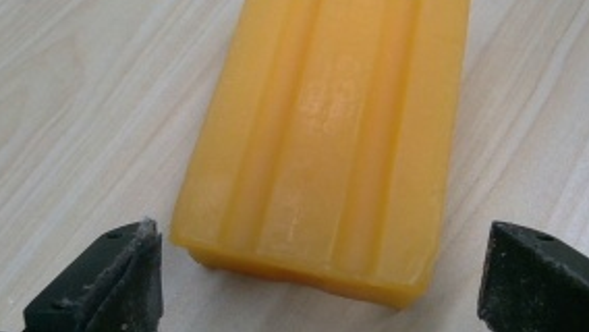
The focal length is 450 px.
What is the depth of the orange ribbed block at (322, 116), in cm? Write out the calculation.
True span: about 7.0 cm
Edges: (216, 94), (452, 143)
Span in the image = sqrt((452 - 216)^2 + (143 - 94)^2) = 241 px
Depth = focal length * true span / span in the image = 450 * 7.0 / 241 = 13.1 cm
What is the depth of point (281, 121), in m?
0.132
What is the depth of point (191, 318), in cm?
14.5
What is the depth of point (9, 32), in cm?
19.5
